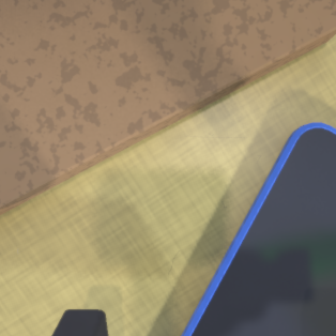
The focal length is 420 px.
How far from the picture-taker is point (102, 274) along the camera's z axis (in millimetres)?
156

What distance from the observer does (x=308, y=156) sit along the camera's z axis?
142mm

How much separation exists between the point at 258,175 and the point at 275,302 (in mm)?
45

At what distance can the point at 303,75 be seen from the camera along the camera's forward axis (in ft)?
0.491

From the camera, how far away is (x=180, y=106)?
131 millimetres

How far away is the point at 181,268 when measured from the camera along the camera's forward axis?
15.4 cm

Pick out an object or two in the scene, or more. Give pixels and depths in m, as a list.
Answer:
- phone (301, 293): 0.143 m
- box (64, 54): 0.133 m

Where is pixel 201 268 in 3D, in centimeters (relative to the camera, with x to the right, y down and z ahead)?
(1.2, 3.7, 15.4)

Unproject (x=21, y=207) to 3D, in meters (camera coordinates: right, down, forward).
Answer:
(-0.051, 0.014, 0.158)

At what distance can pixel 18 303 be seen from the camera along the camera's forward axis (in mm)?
158

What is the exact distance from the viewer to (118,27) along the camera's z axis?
0.432 feet

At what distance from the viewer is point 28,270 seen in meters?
0.158
